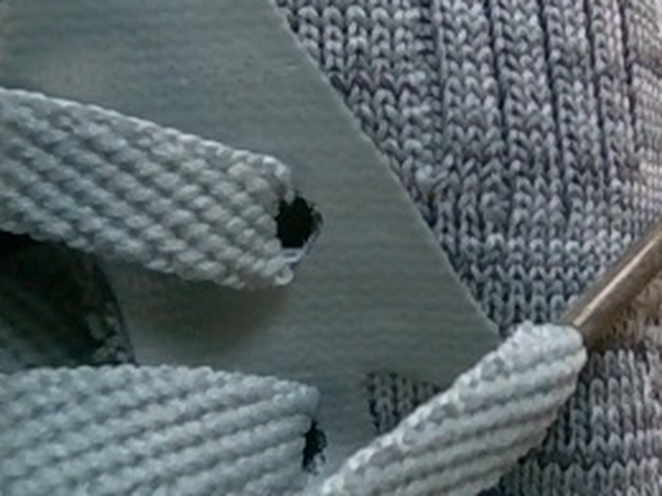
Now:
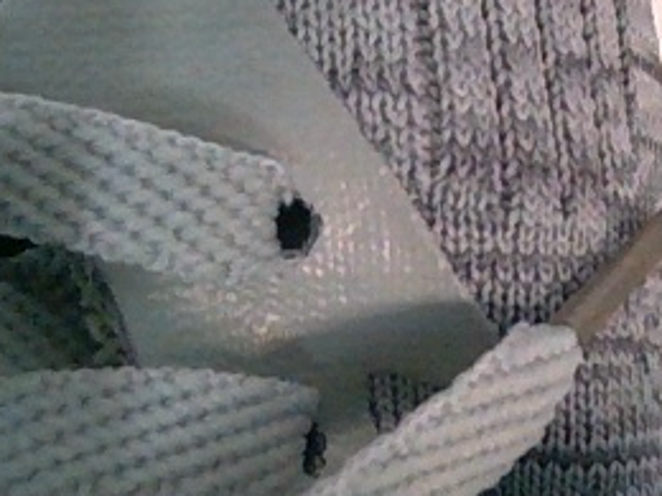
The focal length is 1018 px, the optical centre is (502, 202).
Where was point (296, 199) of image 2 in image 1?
moved
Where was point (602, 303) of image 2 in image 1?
moved
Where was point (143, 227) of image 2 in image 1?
moved
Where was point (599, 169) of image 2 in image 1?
moved
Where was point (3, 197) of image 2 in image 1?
moved
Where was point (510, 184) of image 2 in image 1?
moved
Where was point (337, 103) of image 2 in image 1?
moved
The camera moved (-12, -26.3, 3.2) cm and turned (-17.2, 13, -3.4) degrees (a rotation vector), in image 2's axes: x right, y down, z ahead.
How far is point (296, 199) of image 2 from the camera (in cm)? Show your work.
Same point in image 1: it moved, so can't triangulate
Estimated depth ≈ 7.5 cm
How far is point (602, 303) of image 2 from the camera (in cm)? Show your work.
Same point in image 1: it moved, so can't triangulate
Estimated depth ≈ 7.4 cm
